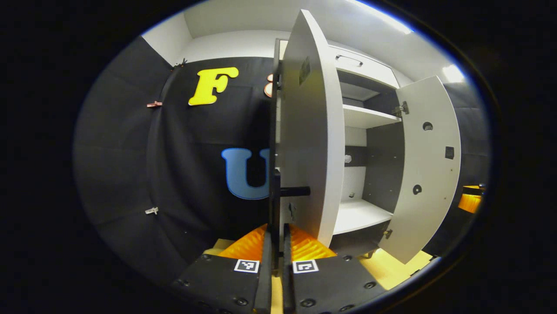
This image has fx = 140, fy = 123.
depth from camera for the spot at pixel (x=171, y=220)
Roughly 6.3 inches

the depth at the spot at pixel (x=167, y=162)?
Roughly 6.2 inches

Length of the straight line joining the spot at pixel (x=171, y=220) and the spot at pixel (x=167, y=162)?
Roughly 4.4 inches

